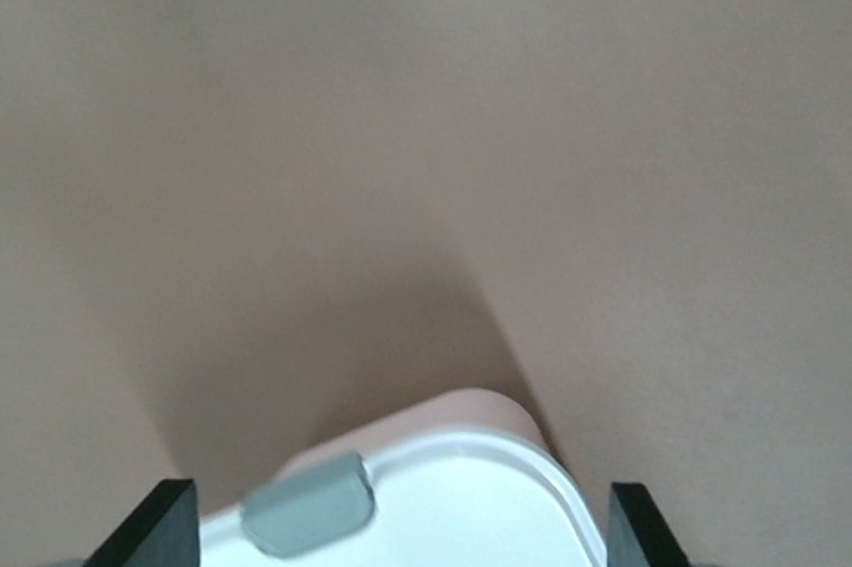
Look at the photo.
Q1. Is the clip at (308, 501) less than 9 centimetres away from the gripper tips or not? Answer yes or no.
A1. no

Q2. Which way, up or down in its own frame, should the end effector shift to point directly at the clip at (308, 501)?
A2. down

